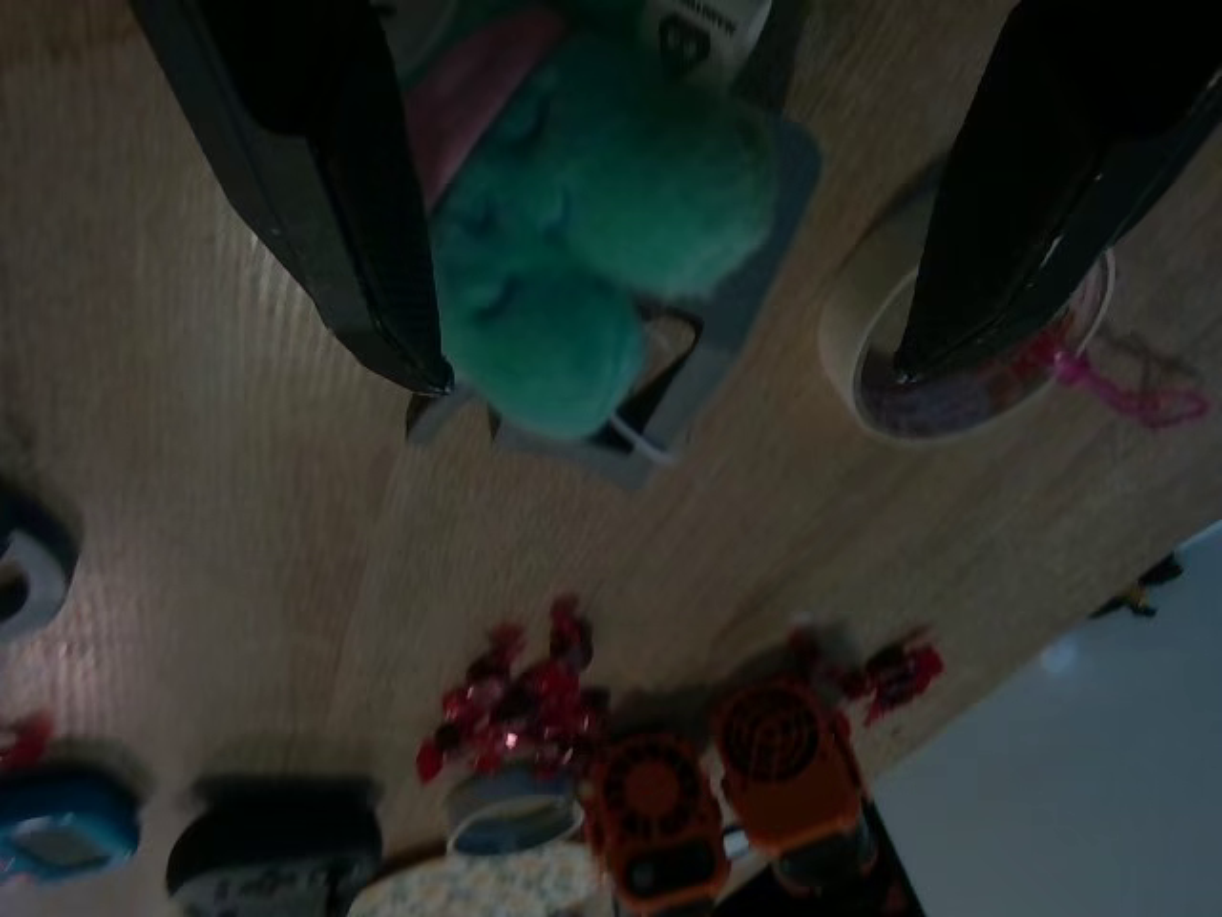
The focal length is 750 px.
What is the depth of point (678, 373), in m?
0.170
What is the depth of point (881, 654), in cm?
41.9
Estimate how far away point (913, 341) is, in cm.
10.5
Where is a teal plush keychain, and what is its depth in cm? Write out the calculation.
Position in the image: (596, 182)
Opposite edges: (413, 73), (675, 298)
Span in pixels = sqrt((675 - 413)^2 + (298 - 73)^2) = 345 px
True span: about 5.1 cm
Depth = focal length * true span / span in pixels = 750 * 5.1 / 345 = 11.1 cm
